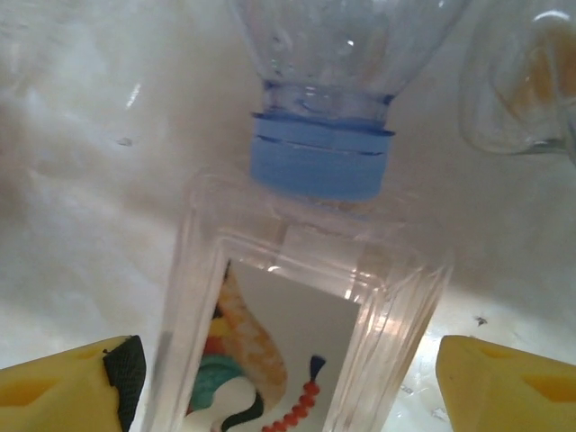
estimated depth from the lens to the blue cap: 7.4 centimeters
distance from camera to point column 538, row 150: 10.0 centimeters
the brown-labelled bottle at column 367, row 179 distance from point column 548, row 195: can't see any brown-labelled bottle
